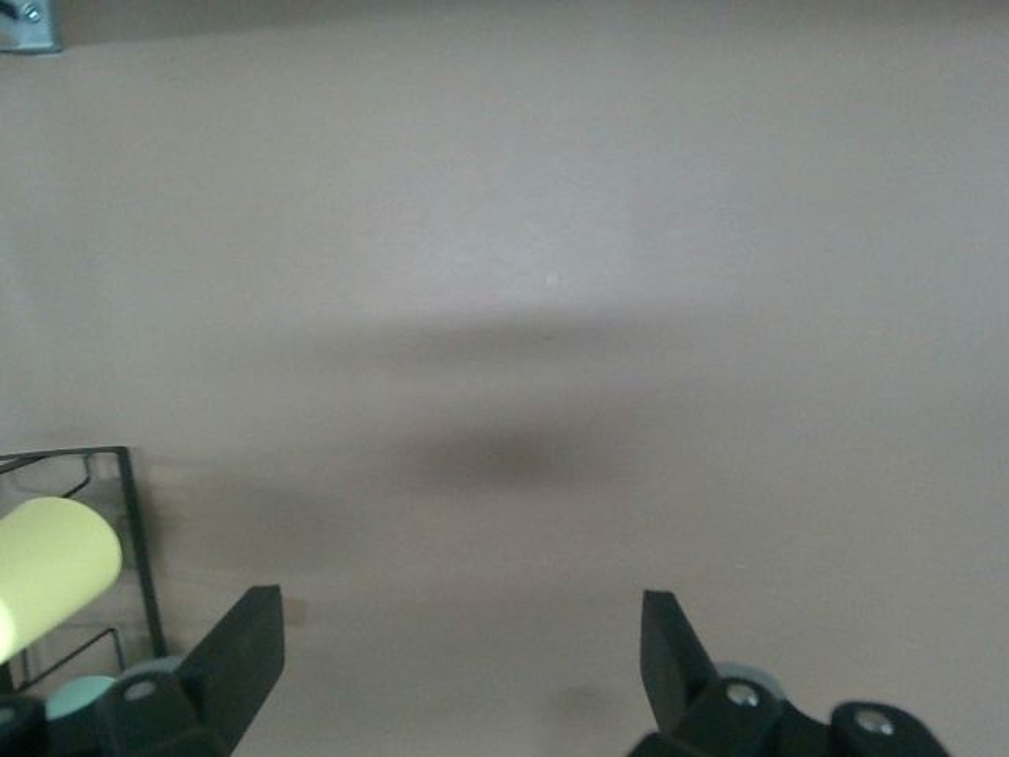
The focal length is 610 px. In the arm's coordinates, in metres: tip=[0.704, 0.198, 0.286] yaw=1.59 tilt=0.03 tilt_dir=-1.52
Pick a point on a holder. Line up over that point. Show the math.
Holder: pixel (134, 536)
Going straight down, the gripper lands at: (500, 416)
Offset right in the picture ≈ -0.282 m
Offset up in the picture ≈ -0.092 m
Picture right, in the arm's axes = (cos(yaw), sin(yaw)) = (cos(1.59), sin(1.59)) = (-0.019, 1.000)
Picture up, in the arm's axes = (-sin(yaw), cos(yaw)) = (-1.000, -0.019)
Move = offset right × picture right + offset up × picture up = -0.282 × (-0.019, 1.000) + (-0.092) × (-1.000, -0.019) = (0.097, -0.280) m
Goal = tip + move = (0.704, 0.198) + (0.097, -0.280) = (0.801, -0.082) m
Distance to move = √(0.097² + (-0.280)²) = 0.296 m
Lined up before moving (within 0.02 m)? 0.296 ≥ 0.02, so no
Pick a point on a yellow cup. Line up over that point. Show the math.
Yellow cup: pixel (55, 568)
Going straight down, the gripper lands at: (500, 416)
Offset right in the picture ≈ -0.239 m
Offset up in the picture ≈ -0.058 m
Picture right, in the arm's axes = (cos(yaw), sin(yaw)) = (cos(1.59), sin(1.59)) = (-0.019, 1.000)
Picture up, in the arm's axes = (-sin(yaw), cos(yaw)) = (-1.000, -0.019)
Move = offset right × picture right + offset up × picture up = -0.239 × (-0.019, 1.000) + (-0.058) × (-1.000, -0.019) = (0.063, -0.238) m
Goal = tip + move = (0.704, 0.198) + (0.063, -0.238) = (0.767, -0.040) m
Distance to move = √(0.063² + (-0.238)²) = 0.246 m
Lined up before moving (within 0.02 m)? 0.246 ≥ 0.02, so no
